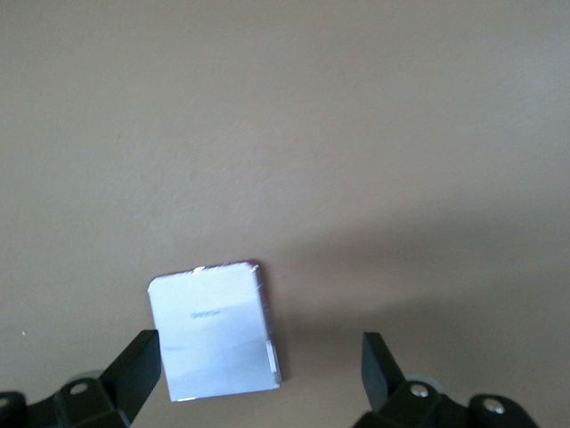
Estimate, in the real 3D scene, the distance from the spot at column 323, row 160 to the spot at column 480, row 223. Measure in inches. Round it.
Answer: 4 inches
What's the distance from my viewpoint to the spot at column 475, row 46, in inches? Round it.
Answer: 9 inches
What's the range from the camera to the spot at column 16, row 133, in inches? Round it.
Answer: 10 inches
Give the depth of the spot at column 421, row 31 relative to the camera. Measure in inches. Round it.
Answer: 9 inches
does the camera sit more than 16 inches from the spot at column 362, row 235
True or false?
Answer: False
